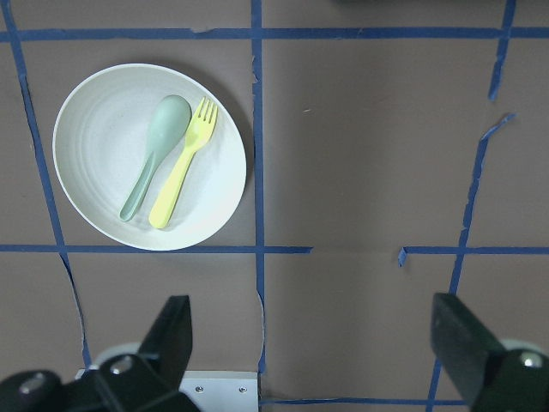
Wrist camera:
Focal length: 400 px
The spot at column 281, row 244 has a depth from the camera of 18.7 inches.
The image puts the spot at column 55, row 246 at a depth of 18.9 inches.
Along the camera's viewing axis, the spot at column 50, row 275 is 19.6 inches out.
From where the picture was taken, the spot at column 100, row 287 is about 19.8 inches away.
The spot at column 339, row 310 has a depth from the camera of 20.0 inches.
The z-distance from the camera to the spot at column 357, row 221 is 18.2 inches.
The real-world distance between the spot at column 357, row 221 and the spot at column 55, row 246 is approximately 14.2 inches.
